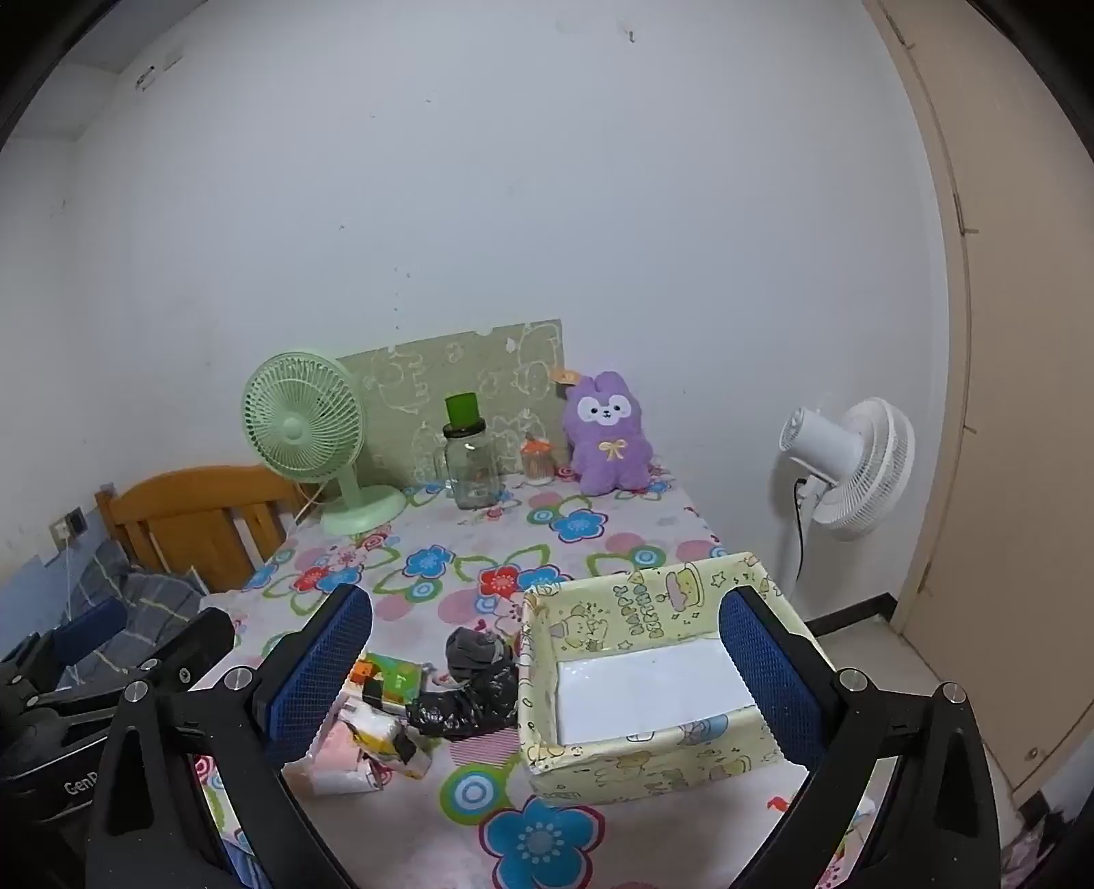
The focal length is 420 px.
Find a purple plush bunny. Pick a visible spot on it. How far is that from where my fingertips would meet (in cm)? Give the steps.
Where the fingertips would meet: at (547, 585), depth ≈ 12.9 cm
Purple plush bunny: at (602, 418), depth ≈ 69.1 cm
Ahead = object depth − fingertip depth = 69.1 − 12.9 = 56.2 cm
Right of the fingertips ≈ 9.5 cm
Down from the fingertips ≈ -12.1 cm
Distance = √(ahead² + right² + down²) = √(56.2² + 9.5² + (-12.1)²) = 58.3 cm
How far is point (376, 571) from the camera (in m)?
0.554
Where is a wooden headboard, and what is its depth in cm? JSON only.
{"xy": [203, 501], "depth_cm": 79.9}
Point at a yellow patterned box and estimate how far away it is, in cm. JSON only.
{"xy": [586, 619], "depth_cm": 33.4}
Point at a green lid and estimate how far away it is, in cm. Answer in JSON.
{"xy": [461, 405], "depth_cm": 65.4}
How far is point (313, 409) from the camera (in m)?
0.548
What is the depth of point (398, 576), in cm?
53.8
